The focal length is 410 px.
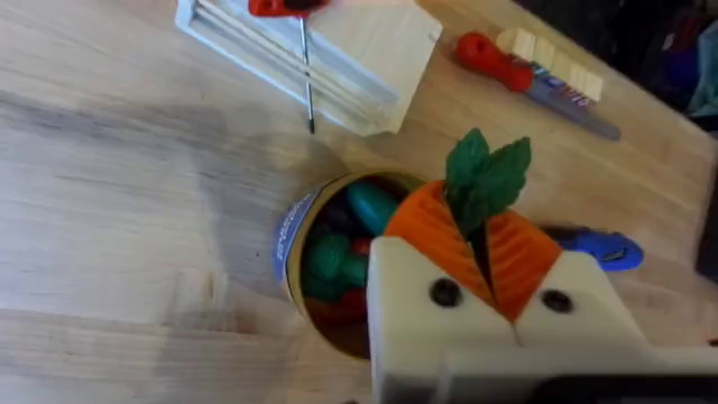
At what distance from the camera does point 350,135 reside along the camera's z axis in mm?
385

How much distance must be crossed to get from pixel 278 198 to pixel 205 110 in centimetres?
9.1

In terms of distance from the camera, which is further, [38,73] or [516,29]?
[516,29]

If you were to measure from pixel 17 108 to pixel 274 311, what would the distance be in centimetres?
23.1

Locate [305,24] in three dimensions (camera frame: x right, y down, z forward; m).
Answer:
(-0.039, -0.140, 0.315)

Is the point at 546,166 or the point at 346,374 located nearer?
the point at 346,374

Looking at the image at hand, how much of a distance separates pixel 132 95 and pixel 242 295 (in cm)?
17.4

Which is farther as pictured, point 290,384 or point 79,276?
point 290,384

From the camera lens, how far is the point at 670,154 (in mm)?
637

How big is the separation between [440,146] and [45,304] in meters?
0.362

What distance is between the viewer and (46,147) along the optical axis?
279 mm

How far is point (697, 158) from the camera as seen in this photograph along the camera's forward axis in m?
0.677

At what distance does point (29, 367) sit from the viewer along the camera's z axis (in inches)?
10.60

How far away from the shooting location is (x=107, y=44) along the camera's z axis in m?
0.299

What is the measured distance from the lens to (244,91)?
0.341 meters

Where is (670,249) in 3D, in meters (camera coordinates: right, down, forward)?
(0.480, 0.066, 0.623)

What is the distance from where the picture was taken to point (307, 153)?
36.5 centimetres
